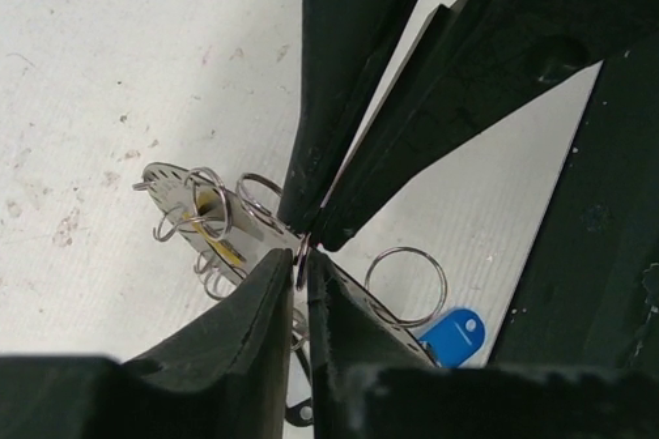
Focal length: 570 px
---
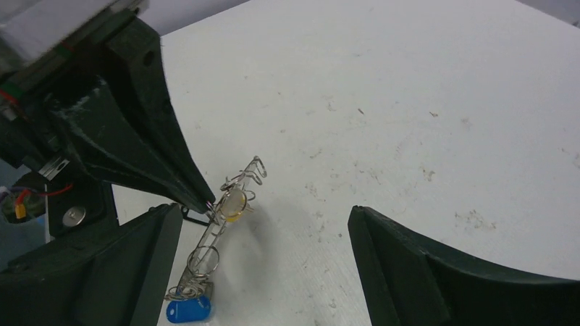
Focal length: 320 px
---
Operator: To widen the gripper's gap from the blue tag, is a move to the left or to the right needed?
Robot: right
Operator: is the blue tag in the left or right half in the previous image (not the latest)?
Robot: right
